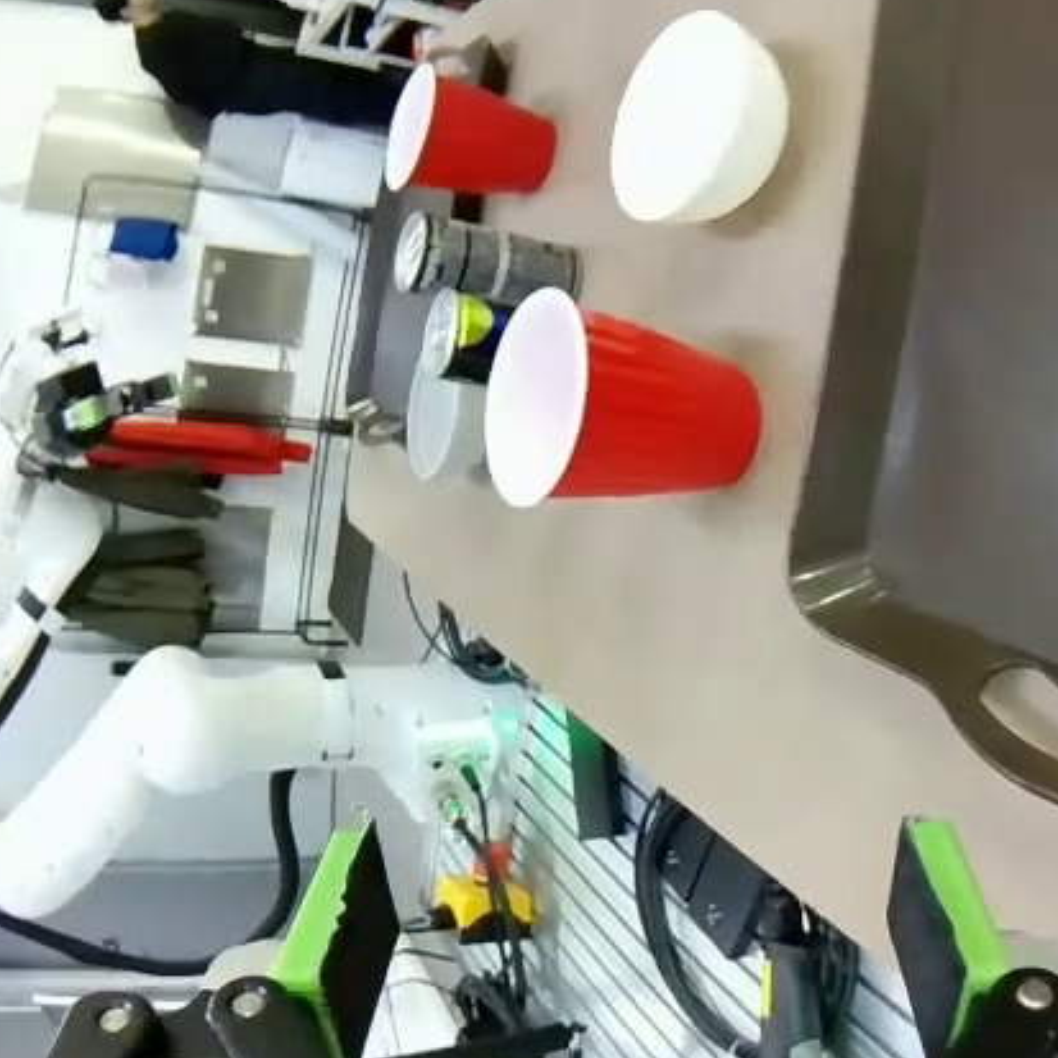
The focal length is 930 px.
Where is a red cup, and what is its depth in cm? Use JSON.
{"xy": [600, 403], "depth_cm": 38.0}
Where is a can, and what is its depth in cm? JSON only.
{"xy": [464, 324], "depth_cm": 47.9}
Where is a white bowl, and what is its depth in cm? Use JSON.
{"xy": [703, 113], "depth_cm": 39.8}
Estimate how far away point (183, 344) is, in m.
3.989
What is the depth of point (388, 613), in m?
4.046
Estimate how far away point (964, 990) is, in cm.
9.4
